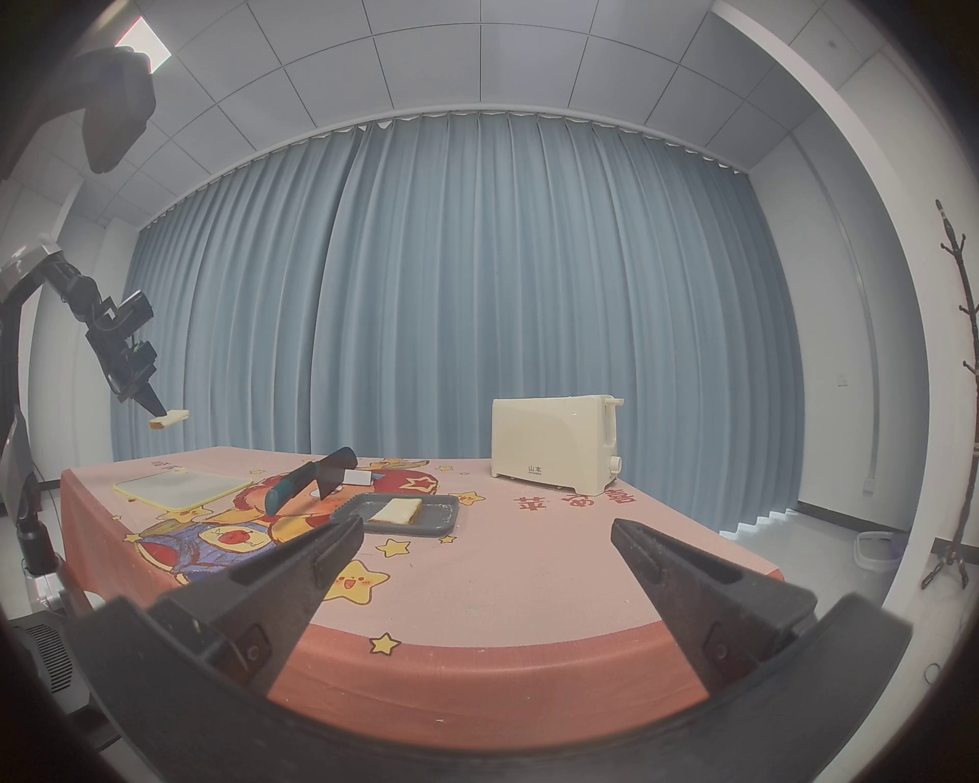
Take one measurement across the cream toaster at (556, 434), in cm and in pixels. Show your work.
True size ≈ 15.0 cm
Opposite edges: (555, 485), (557, 397)
Size in pixels = √((557 − 555)² + (485 − 397)²) = 88 px
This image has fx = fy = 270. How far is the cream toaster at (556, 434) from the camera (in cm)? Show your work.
Depth = focal length × true size / size in pixels = 270 × 15.0 / 88 = 46.0 cm
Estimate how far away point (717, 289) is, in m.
1.236
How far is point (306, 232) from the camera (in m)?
1.228
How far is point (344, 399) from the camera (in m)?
1.200
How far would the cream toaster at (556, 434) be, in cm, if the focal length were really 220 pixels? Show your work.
Depth = focal length × true size / size in pixels = 220 × 15.0 / 88 = 37.5 cm
